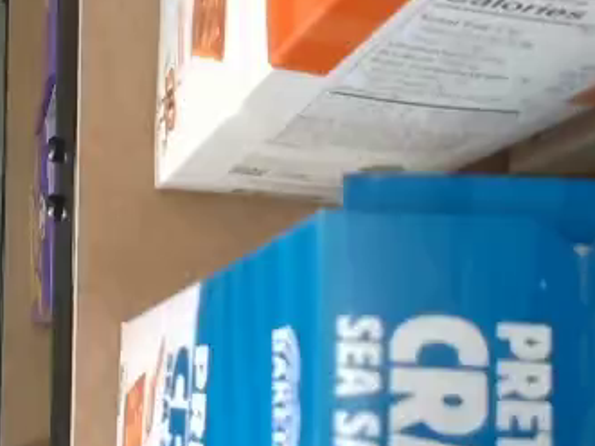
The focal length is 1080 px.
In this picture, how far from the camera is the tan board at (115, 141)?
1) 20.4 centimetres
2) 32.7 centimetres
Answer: 2
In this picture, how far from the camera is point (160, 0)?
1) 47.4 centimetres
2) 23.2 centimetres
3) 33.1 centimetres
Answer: 3
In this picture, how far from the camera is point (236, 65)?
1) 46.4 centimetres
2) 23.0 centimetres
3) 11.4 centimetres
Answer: 2
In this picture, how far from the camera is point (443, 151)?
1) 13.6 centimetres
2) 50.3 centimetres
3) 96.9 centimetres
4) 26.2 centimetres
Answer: 4
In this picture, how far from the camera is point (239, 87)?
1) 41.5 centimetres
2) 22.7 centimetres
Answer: 2
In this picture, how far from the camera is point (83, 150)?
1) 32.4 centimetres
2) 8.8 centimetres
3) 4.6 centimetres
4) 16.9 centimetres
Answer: 1
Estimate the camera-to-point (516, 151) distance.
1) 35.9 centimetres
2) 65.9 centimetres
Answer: 1
